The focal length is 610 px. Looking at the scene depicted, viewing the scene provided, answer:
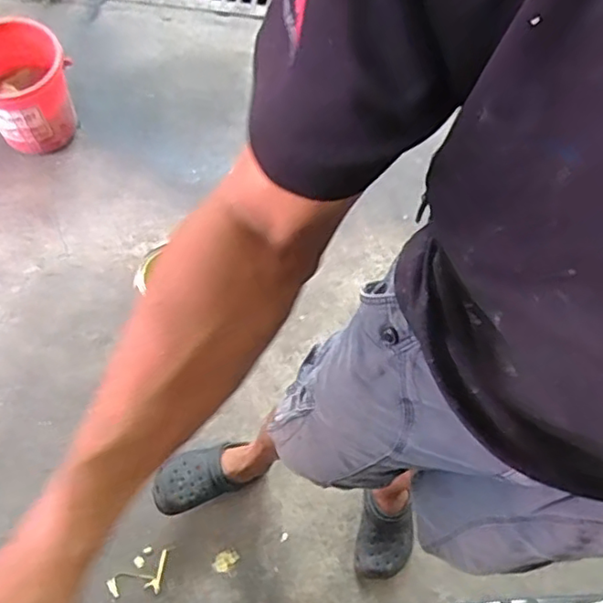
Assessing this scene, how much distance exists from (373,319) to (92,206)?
1.19 m

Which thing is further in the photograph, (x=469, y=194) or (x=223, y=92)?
(x=223, y=92)

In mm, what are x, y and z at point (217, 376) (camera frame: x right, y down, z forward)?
(-49, 45, 350)

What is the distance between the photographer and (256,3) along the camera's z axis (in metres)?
2.05

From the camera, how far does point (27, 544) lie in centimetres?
28.9

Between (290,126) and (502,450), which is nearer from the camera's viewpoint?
(290,126)

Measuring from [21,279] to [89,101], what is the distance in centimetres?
58.7

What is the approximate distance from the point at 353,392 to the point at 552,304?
329 mm

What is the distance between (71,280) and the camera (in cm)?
146.9

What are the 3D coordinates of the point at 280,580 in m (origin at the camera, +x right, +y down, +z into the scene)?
(-0.045, 0.574, 1.177)

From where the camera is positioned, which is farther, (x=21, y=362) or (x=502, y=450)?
(x=21, y=362)

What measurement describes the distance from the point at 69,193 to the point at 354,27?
146.5 cm

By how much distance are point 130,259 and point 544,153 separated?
4.506 feet

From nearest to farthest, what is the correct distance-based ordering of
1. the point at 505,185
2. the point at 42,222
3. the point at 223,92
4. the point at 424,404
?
the point at 505,185 → the point at 424,404 → the point at 42,222 → the point at 223,92

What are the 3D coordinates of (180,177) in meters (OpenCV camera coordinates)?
(-0.327, -0.321, 1.660)

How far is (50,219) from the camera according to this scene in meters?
1.54

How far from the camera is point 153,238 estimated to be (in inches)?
61.68

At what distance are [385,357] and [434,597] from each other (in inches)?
33.43

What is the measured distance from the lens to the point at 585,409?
1.238 feet

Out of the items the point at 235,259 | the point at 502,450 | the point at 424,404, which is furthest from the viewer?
the point at 424,404

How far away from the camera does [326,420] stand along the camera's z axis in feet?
2.40

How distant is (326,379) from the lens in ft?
2.27

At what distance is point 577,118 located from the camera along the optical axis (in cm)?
24.6
